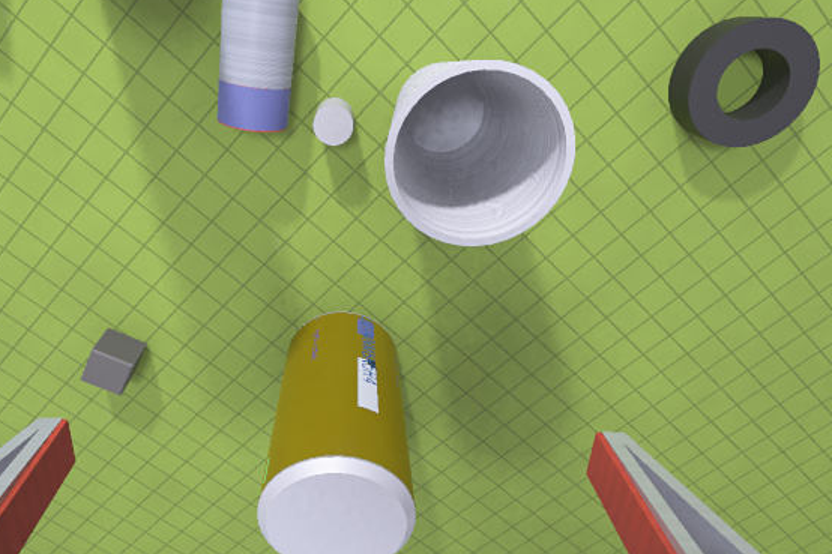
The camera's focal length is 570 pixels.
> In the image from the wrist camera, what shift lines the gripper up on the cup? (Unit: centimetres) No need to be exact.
6 cm right, 0 cm up
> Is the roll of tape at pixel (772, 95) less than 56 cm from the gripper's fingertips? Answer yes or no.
yes
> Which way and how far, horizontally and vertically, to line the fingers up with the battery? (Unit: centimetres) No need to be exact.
4 cm left, 5 cm up
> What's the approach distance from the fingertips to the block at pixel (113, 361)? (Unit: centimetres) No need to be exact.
20 cm
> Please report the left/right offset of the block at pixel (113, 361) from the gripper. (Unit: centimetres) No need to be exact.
13 cm left
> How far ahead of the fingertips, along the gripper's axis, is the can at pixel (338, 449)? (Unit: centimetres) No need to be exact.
11 cm
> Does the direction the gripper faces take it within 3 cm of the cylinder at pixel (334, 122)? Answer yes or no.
yes
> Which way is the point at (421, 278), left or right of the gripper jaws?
right
